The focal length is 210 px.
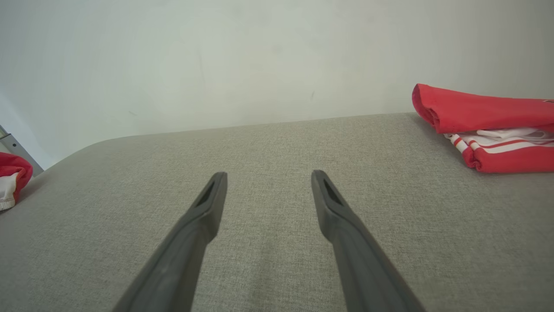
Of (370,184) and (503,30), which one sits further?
(503,30)

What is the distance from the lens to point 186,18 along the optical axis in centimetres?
46.7

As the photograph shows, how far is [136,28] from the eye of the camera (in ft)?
1.650

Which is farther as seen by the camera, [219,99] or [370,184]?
[219,99]

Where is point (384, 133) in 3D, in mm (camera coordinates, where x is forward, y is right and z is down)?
(284, 145, -28)

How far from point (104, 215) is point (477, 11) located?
2.165ft

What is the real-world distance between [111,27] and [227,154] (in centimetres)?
51.0

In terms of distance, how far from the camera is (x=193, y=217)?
7.8cm

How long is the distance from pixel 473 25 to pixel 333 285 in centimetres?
51.4

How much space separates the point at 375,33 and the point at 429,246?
16.26 inches

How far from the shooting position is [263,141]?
32.3 centimetres

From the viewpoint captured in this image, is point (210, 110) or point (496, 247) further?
point (210, 110)

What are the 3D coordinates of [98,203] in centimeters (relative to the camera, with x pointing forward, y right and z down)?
(26.1, -22.4, 6.2)

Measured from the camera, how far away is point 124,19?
49.7cm

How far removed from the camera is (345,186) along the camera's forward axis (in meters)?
0.209

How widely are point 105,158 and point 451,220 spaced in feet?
1.647

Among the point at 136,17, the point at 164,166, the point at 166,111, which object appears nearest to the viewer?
the point at 164,166

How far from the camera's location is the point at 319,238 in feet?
0.549

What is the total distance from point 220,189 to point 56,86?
0.915 m

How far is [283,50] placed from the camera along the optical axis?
46.3 centimetres

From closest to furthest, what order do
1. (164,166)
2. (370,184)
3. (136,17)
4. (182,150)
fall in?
(370,184)
(164,166)
(182,150)
(136,17)

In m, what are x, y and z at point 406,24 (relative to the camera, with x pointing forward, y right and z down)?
(0.394, 0.247, -0.247)

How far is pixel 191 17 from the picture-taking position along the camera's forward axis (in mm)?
465
